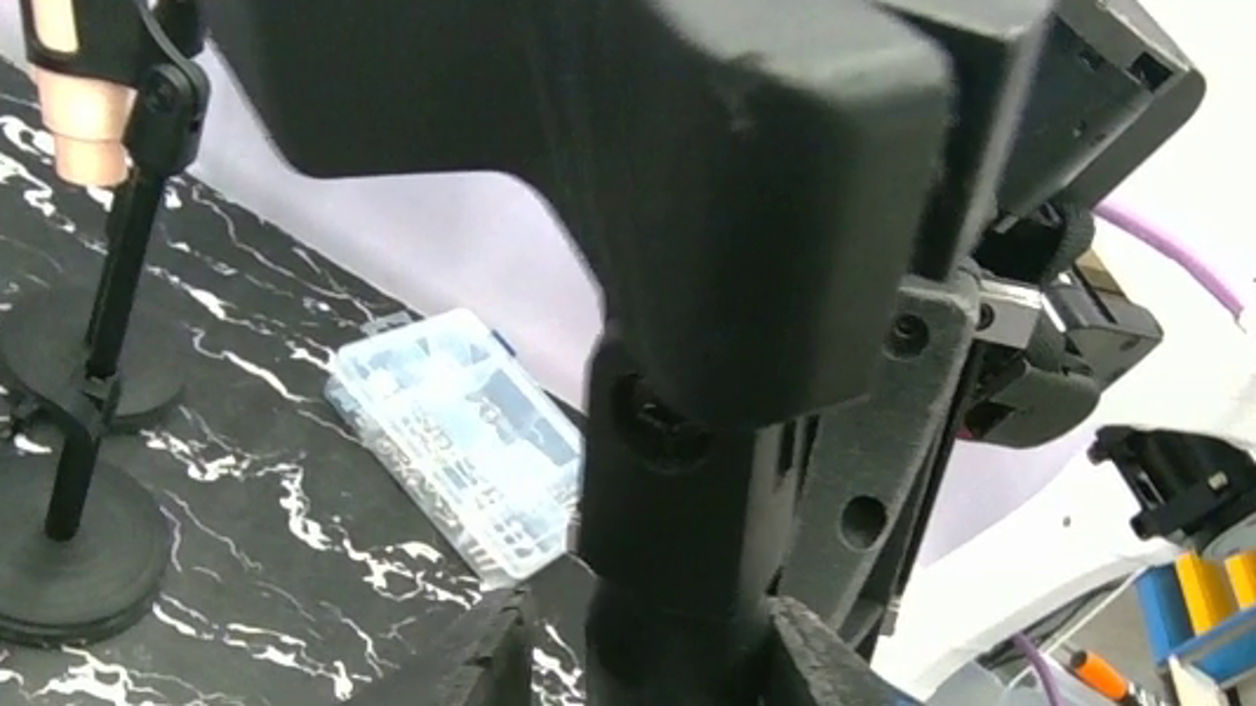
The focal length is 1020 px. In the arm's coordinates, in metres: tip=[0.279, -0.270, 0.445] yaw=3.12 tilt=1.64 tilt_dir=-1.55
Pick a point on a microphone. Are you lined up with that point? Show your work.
Microphone: pixel (83, 104)
Spot straight below the gripper: below the picture
Gap right in the picture ≈ -0.150 m
Gap up in the picture ≈ 0.266 m
Picture right, in the arm's axes = (cos(yaw), sin(yaw)) = (cos(3.12), sin(3.12)) = (-1.000, 0.022)
Picture up, in the arm's axes = (-sin(yaw), cos(yaw)) = (-0.022, -1.000)
Move = gap right × picture right + gap up × picture up = -0.150 × (-1.000, 0.022) + 0.266 × (-0.022, -1.000) = (0.144, -0.269) m
New position = tip + move = (0.279, -0.270) + (0.144, -0.269) = (0.423, -0.539) m
Distance to move = √(0.144² + (-0.269)²) = 0.305 m
Lined up (within 0.02 m)? 0.305 ≥ 0.02, so no
